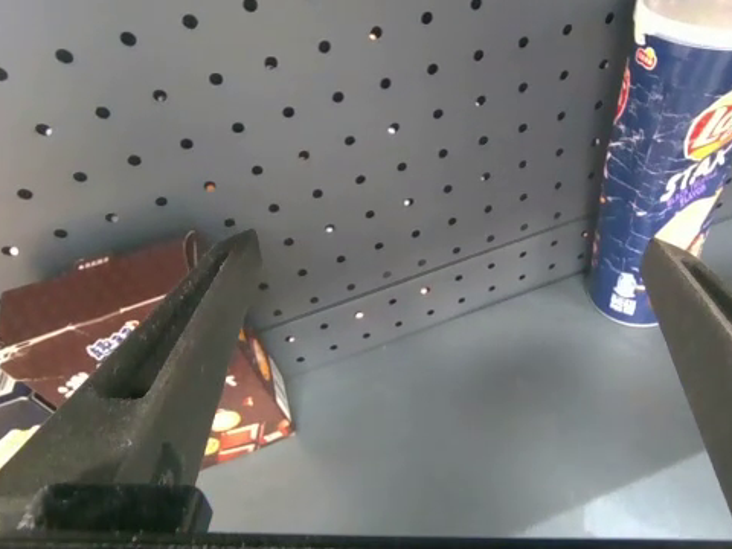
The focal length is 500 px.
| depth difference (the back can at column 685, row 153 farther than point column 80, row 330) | 38 millimeters |
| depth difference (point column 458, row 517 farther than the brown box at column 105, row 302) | 59 millimeters |
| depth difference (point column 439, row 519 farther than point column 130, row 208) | 37 millimeters |
